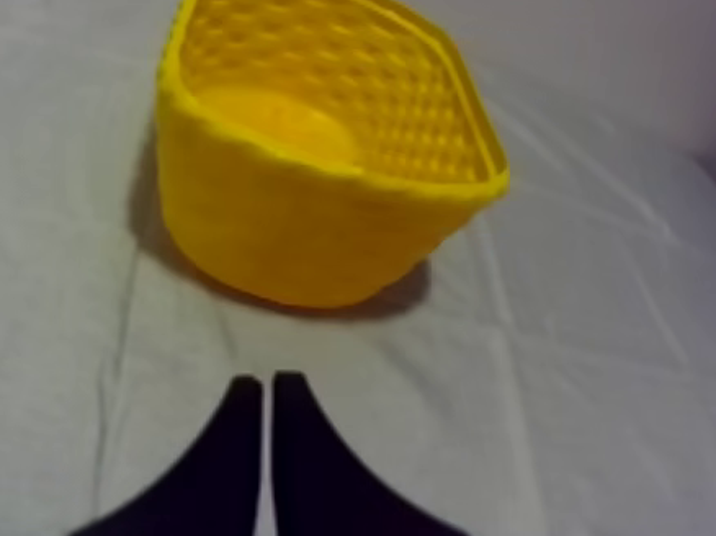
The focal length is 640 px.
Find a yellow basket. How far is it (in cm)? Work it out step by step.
Location: (281, 226)
Opposite edges: (157, 89), (492, 201)
Apparent span = √((492 - 157)² + (201 - 89)²) = 353 px
Actual span ≈ 15.2 cm
Depth = focal length · actual span / apparent span = 640 · 15.2 / 353 = 27.6 cm
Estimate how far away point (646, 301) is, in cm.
44.9
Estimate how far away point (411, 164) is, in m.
0.383
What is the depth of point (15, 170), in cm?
32.5
